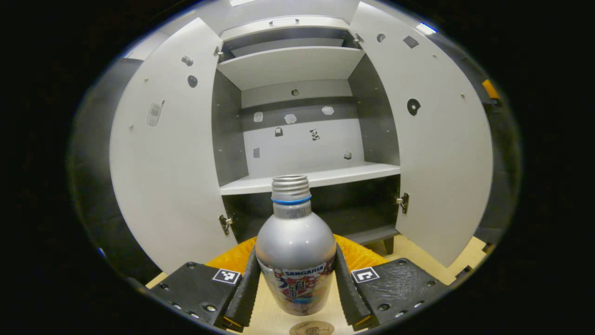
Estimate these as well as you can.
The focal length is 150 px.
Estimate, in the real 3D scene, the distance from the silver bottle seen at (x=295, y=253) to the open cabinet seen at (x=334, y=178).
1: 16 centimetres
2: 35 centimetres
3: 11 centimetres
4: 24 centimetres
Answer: 4: 24 centimetres
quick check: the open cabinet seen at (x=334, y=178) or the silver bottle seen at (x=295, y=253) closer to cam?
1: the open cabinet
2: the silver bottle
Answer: 2: the silver bottle
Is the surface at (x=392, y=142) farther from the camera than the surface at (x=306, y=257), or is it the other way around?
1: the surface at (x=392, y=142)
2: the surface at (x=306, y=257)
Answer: 1: the surface at (x=392, y=142)
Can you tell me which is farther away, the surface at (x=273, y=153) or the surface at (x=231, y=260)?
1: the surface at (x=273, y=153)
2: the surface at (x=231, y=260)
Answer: 1: the surface at (x=273, y=153)
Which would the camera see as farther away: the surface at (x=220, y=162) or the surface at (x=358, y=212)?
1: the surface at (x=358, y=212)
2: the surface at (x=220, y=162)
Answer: 1: the surface at (x=358, y=212)
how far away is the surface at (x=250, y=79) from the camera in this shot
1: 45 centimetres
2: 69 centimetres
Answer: 1: 45 centimetres
